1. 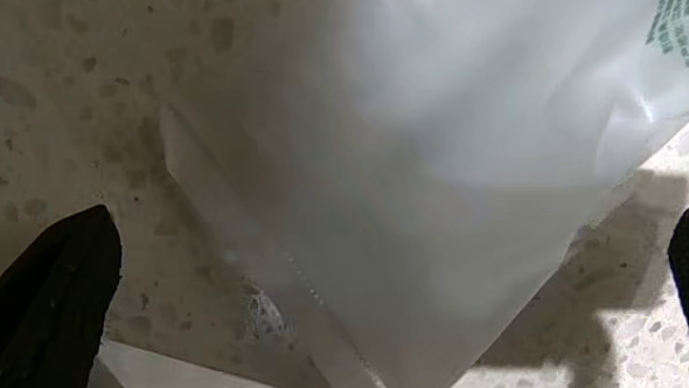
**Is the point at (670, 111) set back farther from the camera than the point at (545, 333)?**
No

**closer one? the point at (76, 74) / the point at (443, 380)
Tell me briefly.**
That would be the point at (76, 74).

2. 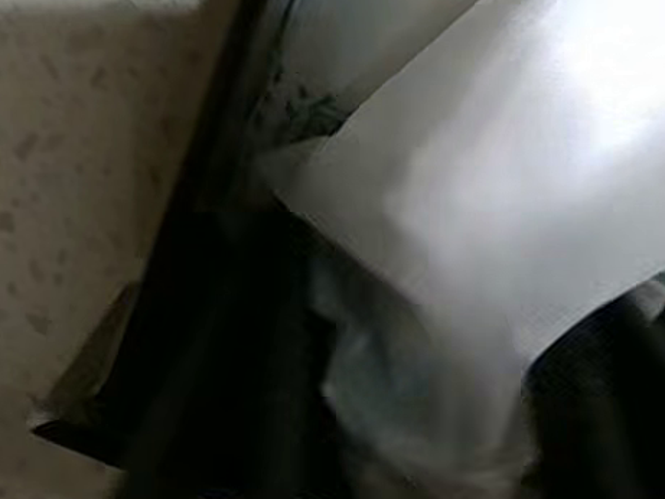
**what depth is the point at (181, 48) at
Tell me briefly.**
About 14.0 cm.

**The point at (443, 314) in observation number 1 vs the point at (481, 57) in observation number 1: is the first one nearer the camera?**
No

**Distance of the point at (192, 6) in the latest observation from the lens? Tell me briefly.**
Estimated at 13.8 cm.

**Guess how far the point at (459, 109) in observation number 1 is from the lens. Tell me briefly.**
That's 12.5 cm.

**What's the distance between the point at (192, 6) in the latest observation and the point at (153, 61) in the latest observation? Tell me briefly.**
About 1.0 cm apart.

